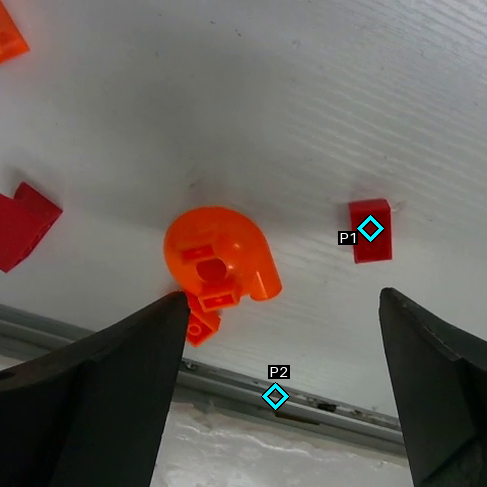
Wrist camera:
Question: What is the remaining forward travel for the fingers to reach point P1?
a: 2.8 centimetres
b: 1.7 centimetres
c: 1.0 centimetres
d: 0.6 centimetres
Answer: a

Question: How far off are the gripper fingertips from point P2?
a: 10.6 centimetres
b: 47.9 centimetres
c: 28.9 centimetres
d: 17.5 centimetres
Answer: a

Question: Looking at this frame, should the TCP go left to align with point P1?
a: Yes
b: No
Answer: b

